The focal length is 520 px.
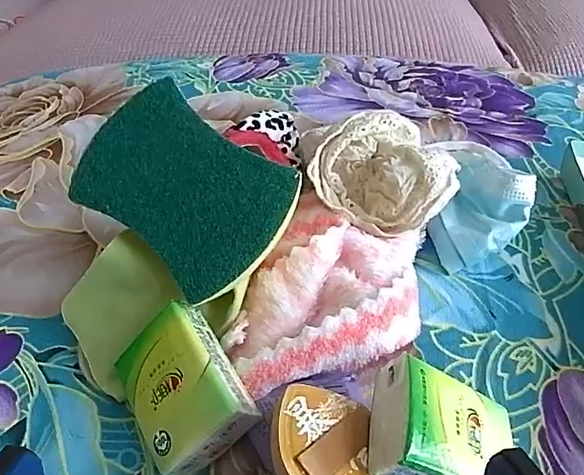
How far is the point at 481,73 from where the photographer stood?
1.438 feet

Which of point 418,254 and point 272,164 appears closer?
point 272,164

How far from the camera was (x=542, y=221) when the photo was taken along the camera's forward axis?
298 millimetres

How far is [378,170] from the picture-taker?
274 millimetres

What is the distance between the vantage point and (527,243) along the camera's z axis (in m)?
0.286

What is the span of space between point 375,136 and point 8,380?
9.50 inches

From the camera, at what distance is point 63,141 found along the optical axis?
38.9 centimetres

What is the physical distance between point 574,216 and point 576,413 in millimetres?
142

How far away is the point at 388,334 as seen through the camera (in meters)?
0.224

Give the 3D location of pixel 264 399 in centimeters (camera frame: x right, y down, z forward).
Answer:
(-1.1, 6.8, 21.1)

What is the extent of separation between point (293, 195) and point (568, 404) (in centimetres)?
16.2

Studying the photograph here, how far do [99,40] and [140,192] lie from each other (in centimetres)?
44.0

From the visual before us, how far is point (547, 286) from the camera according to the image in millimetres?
262

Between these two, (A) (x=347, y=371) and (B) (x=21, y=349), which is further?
(B) (x=21, y=349)

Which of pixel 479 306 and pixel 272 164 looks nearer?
pixel 272 164

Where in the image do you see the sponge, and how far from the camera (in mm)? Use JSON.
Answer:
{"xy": [181, 203], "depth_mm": 223}

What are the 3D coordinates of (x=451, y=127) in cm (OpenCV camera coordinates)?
(11.9, -8.4, 37.3)

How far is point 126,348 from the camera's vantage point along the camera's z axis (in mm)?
234
